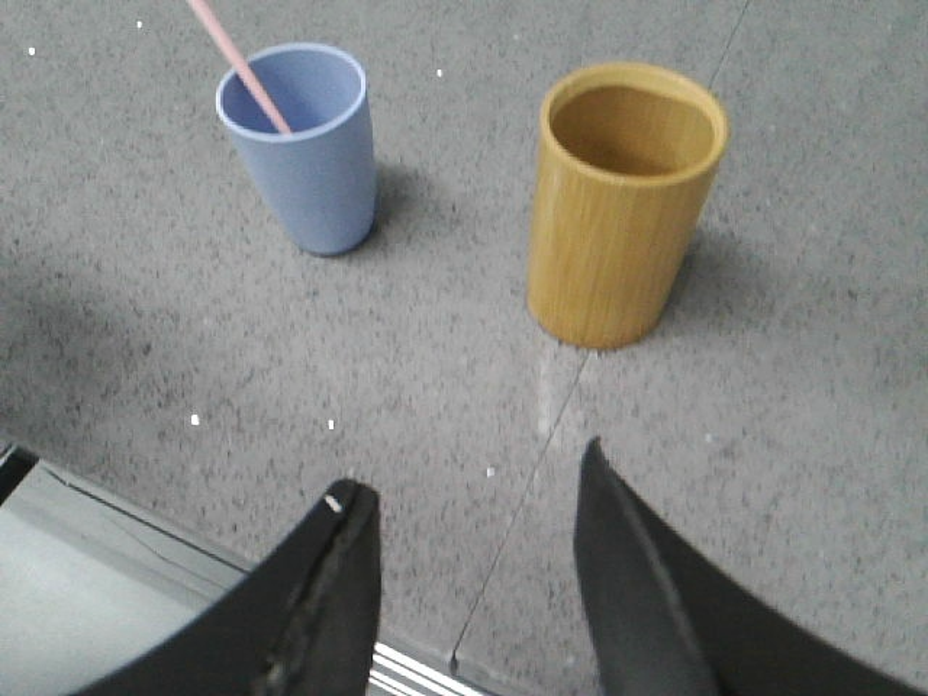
How far is the blue cup at pixel (313, 174) displaced sideways from the gripper fingers (centimetres)?
left by 8.1

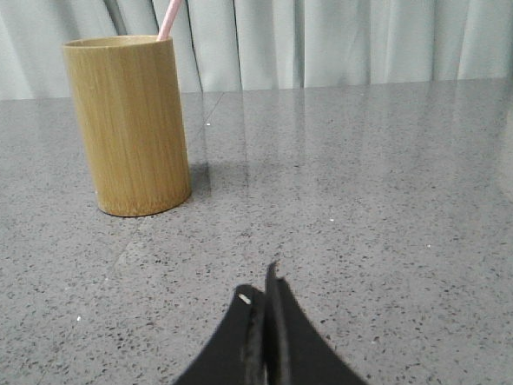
How far is the bamboo holder at pixel (121, 76) displaced sideways from the gripper fingers (centimetres)?
left by 9.7

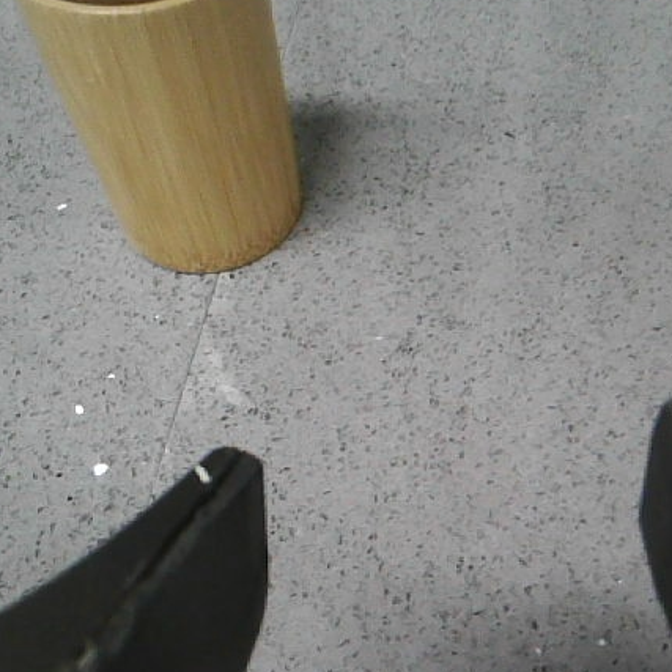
How far is the bamboo holder at pixel (164, 68) displaced sideways from the gripper fingers (centimetres)?
left by 9.0

